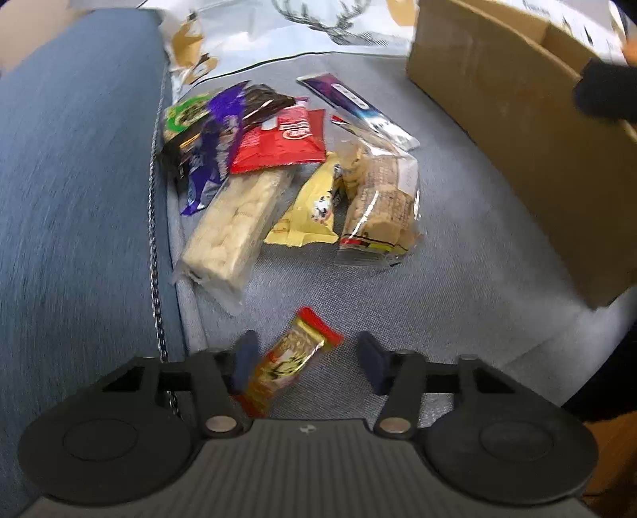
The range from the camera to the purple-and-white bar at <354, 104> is 10.5 in.
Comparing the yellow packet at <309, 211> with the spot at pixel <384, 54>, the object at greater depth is the spot at pixel <384, 54>.
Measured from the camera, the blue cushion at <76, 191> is 3.7 in away.
